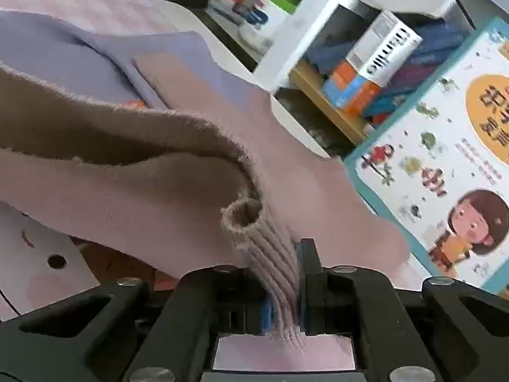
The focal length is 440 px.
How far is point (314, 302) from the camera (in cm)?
8.9
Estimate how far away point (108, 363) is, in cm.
6.3
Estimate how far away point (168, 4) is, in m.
0.656
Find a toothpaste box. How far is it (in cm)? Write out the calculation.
Location: (389, 42)
Edge pixels: (336, 107), (403, 24)
Span in pixels = √((403 - 336)² + (107 - 24)²) = 107 px
Actual span ≈ 14.2 cm
Depth = focal length × actual span / span in pixels = 440 × 14.2 / 107 = 58.4 cm
